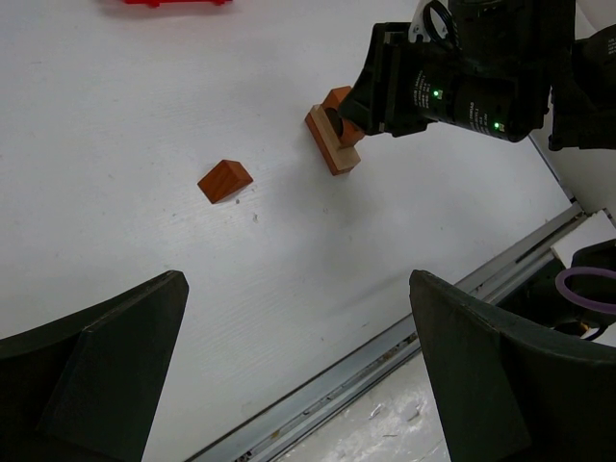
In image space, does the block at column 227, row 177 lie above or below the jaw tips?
above
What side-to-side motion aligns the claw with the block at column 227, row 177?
8.2 centimetres left
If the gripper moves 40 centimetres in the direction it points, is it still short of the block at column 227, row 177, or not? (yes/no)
no
